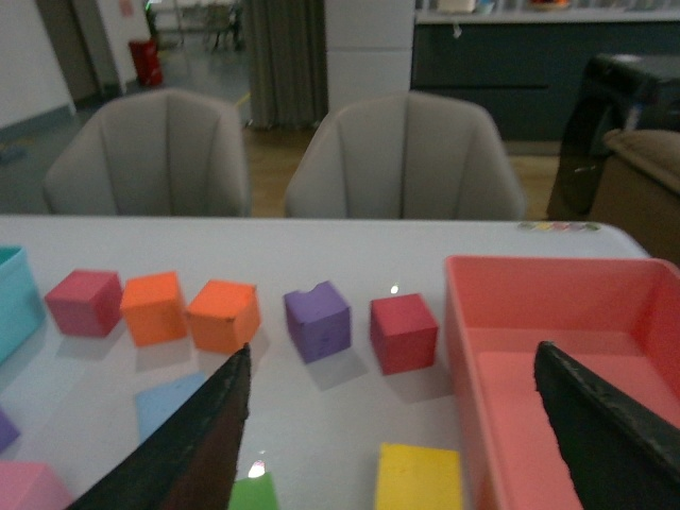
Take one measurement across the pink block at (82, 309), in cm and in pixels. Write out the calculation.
Real span ~ 8.0 cm
Edges: (81, 335), (84, 270)
Span in the image = sqrt((84 - 81)**2 + (335 - 270)**2) = 65 px
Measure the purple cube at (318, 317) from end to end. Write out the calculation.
Real span ~ 7.5 cm
Edges: (310, 292), (331, 354)
Span in the image = sqrt((331 - 310)**2 + (354 - 292)**2) = 65 px
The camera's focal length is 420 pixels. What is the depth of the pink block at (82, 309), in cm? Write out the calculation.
Distance = focal length * real span / span in the image = 420 * 8.0 / 65 = 51.7 cm
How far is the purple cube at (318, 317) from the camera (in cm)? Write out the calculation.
Distance = focal length * real span / span in the image = 420 * 7.5 / 65 = 48.5 cm
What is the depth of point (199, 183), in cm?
92.8
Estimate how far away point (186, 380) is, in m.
0.40
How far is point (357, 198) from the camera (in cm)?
93.7
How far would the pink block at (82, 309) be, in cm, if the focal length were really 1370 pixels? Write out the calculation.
Distance = focal length * real span / span in the image = 1370 * 8.0 / 65 = 168.6 cm
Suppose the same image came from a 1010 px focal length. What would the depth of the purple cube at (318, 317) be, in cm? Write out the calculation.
Distance = focal length * real span / span in the image = 1010 * 7.5 / 65 = 116.5 cm
